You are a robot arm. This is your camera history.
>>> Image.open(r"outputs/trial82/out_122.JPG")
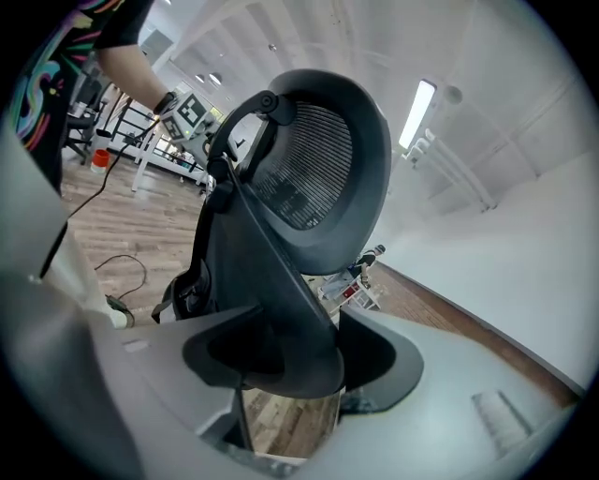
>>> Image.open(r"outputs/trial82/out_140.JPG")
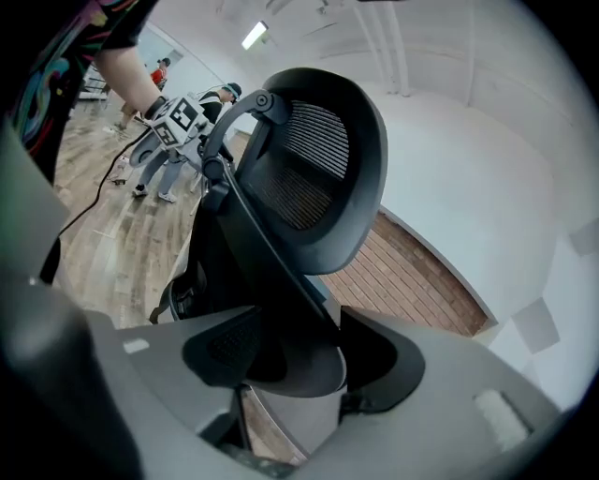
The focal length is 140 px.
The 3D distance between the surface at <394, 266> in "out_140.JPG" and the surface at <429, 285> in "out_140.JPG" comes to 0.8 ft.
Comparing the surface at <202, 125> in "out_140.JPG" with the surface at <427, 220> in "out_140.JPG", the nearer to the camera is the surface at <202, 125> in "out_140.JPG".
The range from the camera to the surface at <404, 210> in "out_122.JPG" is 11.1 ft.
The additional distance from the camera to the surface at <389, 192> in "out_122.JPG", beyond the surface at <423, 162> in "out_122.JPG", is 5.4 ft.
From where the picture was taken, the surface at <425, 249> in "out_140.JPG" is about 2.3 ft away.
